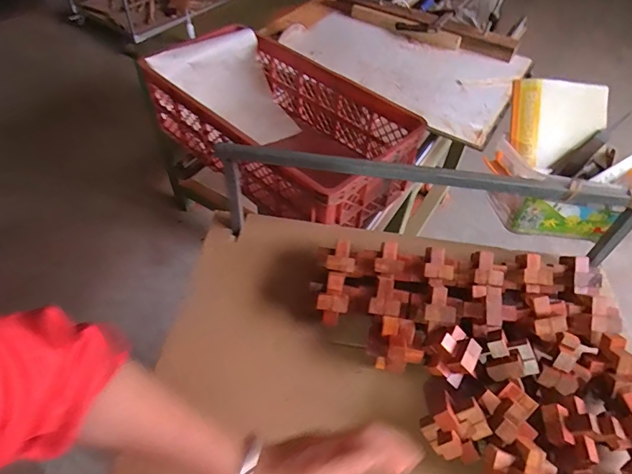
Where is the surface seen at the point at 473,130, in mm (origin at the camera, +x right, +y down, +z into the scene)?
(431, -292, 1114)

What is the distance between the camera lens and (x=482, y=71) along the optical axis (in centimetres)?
128.9

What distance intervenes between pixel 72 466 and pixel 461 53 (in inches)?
68.77

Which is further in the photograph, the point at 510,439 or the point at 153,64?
the point at 153,64

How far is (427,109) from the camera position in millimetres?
1169

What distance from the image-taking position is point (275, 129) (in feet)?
3.580

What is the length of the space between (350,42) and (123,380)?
133.2cm

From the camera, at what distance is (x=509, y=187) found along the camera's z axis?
0.639m

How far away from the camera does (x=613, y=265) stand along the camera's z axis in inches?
68.41

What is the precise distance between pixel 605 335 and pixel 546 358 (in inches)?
3.77

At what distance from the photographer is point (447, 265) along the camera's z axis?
674 mm

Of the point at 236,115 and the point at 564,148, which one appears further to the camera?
the point at 236,115

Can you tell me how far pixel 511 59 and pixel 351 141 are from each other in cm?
69.8

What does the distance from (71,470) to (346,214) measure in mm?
1113

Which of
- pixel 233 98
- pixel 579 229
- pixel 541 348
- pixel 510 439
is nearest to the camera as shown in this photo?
pixel 510 439

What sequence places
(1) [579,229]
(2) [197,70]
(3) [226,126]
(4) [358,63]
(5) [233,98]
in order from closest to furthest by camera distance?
1. (1) [579,229]
2. (3) [226,126]
3. (2) [197,70]
4. (5) [233,98]
5. (4) [358,63]

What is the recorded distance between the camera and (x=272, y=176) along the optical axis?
839 millimetres

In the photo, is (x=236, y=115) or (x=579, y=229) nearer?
(x=579, y=229)

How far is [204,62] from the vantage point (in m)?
1.045

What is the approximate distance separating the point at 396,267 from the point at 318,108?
57.1 centimetres

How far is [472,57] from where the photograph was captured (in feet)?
4.381

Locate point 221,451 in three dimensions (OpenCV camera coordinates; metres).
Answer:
(-0.091, 0.207, 0.393)

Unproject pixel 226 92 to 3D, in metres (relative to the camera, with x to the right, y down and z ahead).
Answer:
(-0.250, -0.405, 1.140)
